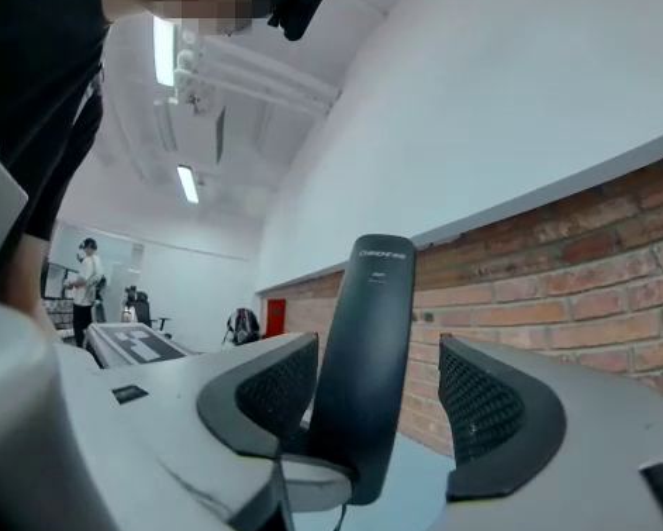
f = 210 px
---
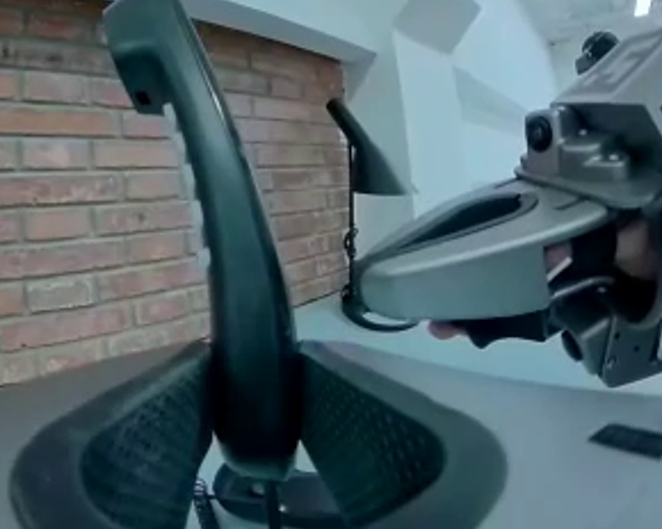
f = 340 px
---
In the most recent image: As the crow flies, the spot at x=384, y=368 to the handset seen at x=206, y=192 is 7.2 centimeters.
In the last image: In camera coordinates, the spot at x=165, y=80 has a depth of 9.5 centimeters.
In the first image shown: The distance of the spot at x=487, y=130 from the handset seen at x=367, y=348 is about 49.7 centimeters.
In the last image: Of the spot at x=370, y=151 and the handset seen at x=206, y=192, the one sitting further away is the spot at x=370, y=151.
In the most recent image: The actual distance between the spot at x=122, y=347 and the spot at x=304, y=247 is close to 48.5 centimeters.
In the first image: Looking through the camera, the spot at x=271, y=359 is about 7.4 centimeters away.
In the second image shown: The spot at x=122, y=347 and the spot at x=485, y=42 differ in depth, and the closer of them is the spot at x=122, y=347.
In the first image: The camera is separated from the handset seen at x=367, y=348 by 12.9 centimeters.
